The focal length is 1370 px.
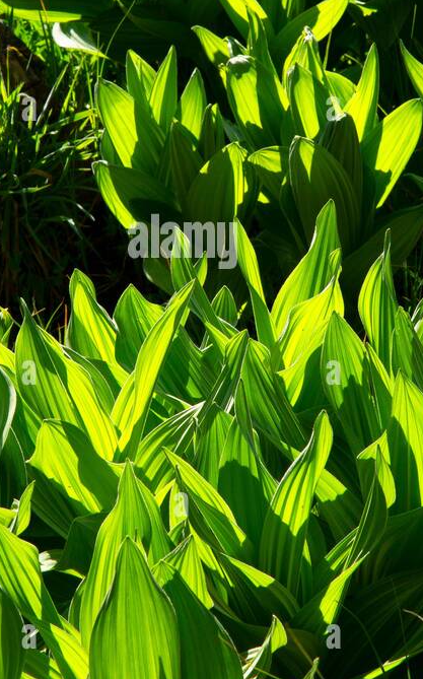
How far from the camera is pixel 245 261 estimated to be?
2.39 meters

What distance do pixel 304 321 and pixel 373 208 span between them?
32.1 inches

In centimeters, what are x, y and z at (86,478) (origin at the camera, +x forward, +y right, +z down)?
(189, -17, 19)

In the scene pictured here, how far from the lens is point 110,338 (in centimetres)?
218

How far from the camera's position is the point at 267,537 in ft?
5.85

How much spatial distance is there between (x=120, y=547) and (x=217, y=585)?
281 mm

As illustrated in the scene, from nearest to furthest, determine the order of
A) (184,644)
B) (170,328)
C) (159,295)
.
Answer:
1. (184,644)
2. (170,328)
3. (159,295)

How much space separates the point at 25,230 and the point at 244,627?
1.87m

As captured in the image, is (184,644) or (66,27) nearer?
(184,644)

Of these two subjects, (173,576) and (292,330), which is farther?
(292,330)

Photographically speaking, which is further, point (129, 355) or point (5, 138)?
point (5, 138)

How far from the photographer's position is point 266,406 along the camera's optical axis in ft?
6.29

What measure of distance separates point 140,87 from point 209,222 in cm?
35

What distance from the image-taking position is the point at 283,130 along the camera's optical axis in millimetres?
2859

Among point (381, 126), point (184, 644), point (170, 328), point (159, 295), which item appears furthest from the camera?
point (159, 295)

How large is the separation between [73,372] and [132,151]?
3.69ft

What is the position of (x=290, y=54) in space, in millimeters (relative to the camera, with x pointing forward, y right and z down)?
(2880, 168, -604)

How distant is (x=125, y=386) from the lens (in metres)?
1.96

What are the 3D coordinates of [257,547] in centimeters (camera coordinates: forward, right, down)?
(181, 6, 27)

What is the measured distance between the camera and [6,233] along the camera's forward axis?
11.2ft

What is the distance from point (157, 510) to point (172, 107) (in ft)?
4.80

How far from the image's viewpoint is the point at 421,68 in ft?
9.29

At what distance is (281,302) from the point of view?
2.22 metres
